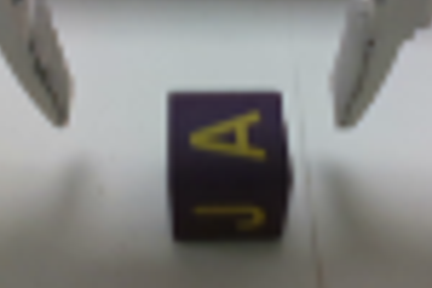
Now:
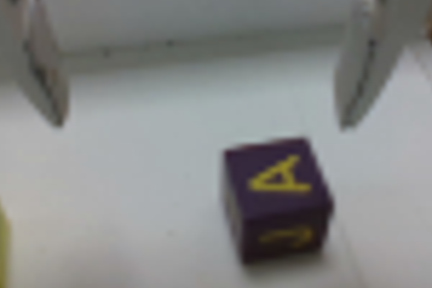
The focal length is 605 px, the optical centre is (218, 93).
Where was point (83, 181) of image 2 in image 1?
[12, 112]
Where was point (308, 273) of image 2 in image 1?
[256, 264]
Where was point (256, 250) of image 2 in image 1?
[191, 226]
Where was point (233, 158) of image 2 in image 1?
[179, 104]
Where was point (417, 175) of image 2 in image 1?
[427, 164]
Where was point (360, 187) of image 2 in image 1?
[349, 168]
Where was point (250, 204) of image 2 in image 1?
[184, 164]
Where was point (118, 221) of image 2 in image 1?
[39, 165]
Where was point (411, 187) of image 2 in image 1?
[416, 177]
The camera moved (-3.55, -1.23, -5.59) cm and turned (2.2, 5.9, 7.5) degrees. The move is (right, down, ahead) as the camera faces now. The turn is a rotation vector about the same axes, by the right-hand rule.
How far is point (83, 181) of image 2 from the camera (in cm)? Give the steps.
Same point in image 1: (12, 112)
Lens distortion: small
Corrected for the turn = (12, 112) rotated by (-2.2, -5.9, -7.5) degrees = (-55, 169)
Parallax in x = -55 − 83 = -138 px
Pixels from centre = -55 − 218 = -273 px
Depth = (focal length × move right − pixels from centre × move ahead) ÷ parallax = (605 × (-3.55) − (-273) × (-5.59)) ÷ (-138) = (-2147.75 − 1526.07) ÷ (-138) = -3673.82 ÷ (-138) = 26.6 cm
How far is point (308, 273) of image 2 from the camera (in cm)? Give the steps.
Same point in image 1: (256, 264)
Lens distortion: small
Corrected for the turn = (256, 264) rotated by (-2.2, -5.9, -7.5) degrees = (218, 286)
Parallax in x = 218 − 308 = -90 px
Pixels from centre = 218 − 218 = 0 px
Depth = (focal length × move right − pixels from centre × move ahead) ÷ parallax = (605 × (-3.55) − 0 × (-5.59)) ÷ (-90) = (-2147.75 − 0) ÷ (-90) = -2147.75 ÷ (-90) = 23.9 cm
